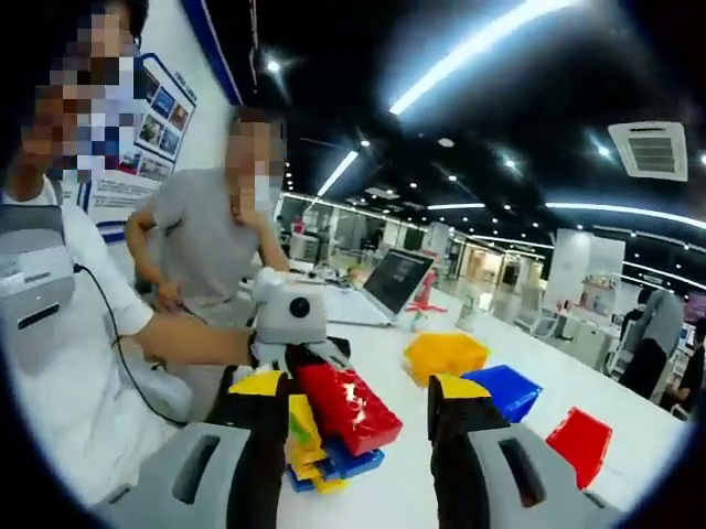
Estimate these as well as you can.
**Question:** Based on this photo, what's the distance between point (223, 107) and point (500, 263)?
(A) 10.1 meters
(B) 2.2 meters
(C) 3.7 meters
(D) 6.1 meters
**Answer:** (D) 6.1 meters

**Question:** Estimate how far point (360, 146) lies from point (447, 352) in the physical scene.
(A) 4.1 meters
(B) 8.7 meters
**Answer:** (A) 4.1 meters

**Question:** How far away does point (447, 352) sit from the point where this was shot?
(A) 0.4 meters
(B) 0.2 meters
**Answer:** (A) 0.4 meters

